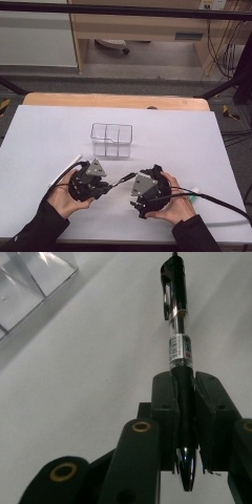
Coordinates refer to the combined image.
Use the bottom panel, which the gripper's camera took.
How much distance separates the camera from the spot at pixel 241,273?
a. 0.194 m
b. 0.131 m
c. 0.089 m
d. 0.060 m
a
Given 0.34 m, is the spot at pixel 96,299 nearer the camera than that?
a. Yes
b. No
a
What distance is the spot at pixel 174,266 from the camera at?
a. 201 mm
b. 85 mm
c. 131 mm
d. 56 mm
c
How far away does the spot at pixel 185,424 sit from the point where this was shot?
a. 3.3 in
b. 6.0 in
a
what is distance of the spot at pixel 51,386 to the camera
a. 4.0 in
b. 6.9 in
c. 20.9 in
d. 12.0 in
b
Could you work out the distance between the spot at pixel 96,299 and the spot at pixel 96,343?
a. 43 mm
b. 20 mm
a
